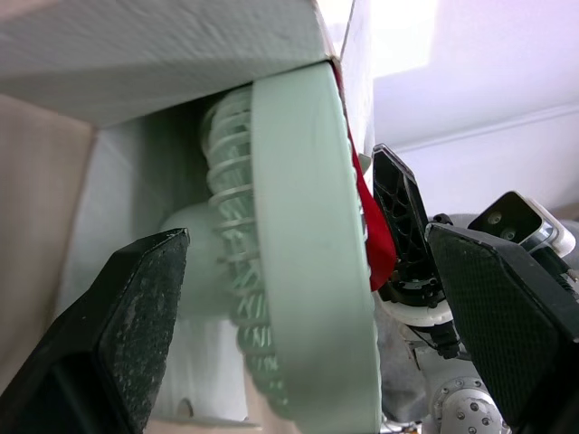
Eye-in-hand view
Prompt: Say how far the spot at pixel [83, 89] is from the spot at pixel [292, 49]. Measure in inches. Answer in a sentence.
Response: The spot at pixel [83, 89] and the spot at pixel [292, 49] sit about 2.1 in from each other.

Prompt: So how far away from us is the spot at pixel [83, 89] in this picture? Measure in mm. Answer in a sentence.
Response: Along the camera's viewing axis, the spot at pixel [83, 89] is 87 mm out.

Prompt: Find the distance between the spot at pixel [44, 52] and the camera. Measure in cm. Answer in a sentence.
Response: Along the camera's viewing axis, the spot at pixel [44, 52] is 7.4 cm out.

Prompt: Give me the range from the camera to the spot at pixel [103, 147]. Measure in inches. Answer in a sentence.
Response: The distance from the camera to the spot at pixel [103, 147] is 4.2 in.

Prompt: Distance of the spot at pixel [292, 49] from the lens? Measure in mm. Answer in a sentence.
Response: From where the picture was taken, the spot at pixel [292, 49] is about 84 mm away.

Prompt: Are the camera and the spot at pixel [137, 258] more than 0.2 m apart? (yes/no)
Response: No.

